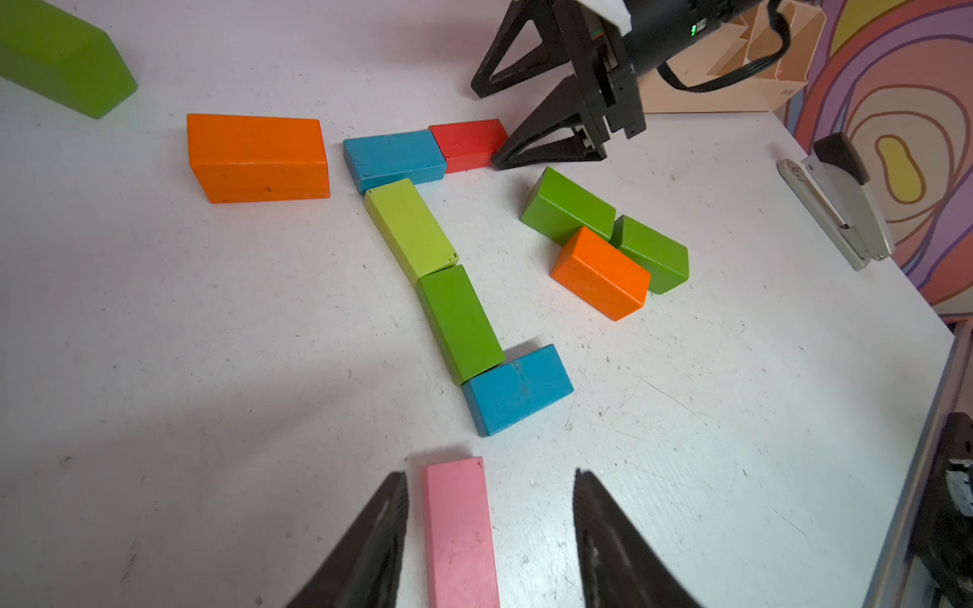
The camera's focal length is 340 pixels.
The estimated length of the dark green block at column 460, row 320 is 6 centimetres.
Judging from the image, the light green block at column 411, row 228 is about 6 centimetres long.
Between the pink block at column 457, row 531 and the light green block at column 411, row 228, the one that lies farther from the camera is the light green block.
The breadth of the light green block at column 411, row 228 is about 3 centimetres.
